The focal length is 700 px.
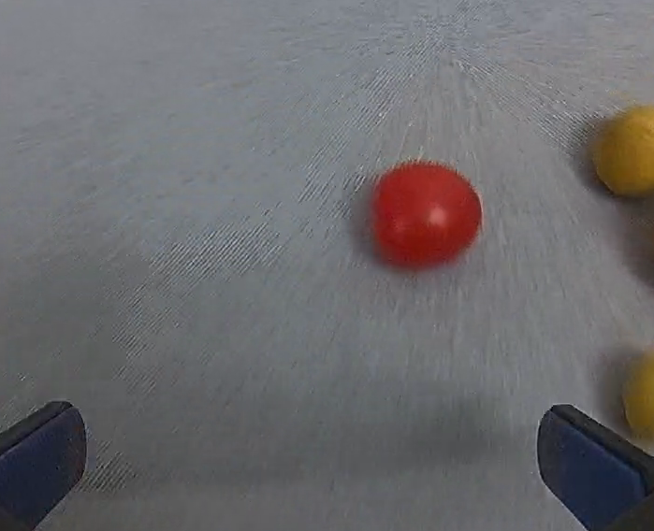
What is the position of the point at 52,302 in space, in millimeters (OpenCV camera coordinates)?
(-83, 12, 199)

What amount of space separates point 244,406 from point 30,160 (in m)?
0.112

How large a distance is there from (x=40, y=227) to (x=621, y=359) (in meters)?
0.182

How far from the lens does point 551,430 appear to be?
0.441ft

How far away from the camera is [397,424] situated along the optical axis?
18.3 cm

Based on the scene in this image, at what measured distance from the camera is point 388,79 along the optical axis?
0.730 feet

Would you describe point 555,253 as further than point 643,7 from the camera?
No

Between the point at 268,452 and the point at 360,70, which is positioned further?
the point at 360,70

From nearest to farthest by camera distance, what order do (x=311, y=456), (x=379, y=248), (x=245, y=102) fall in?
(x=311, y=456)
(x=379, y=248)
(x=245, y=102)

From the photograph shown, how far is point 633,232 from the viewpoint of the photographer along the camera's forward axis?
0.199 metres

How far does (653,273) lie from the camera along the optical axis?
194 mm

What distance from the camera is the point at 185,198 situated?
0.210 metres

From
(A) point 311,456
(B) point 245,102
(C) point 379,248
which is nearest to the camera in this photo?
(A) point 311,456

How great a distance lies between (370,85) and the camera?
0.728ft

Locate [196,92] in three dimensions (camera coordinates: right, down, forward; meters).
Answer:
(-0.044, -0.058, 0.224)

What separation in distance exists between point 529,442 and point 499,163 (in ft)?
0.282

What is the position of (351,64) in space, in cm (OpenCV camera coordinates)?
(0.8, -6.7, 22.6)

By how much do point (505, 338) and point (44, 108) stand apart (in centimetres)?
17.1

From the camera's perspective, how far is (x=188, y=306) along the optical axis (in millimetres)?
197

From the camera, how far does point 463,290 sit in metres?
0.196

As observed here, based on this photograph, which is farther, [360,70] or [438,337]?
[360,70]

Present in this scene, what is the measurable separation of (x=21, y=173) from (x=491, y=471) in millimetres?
175

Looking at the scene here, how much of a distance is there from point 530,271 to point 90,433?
135 mm
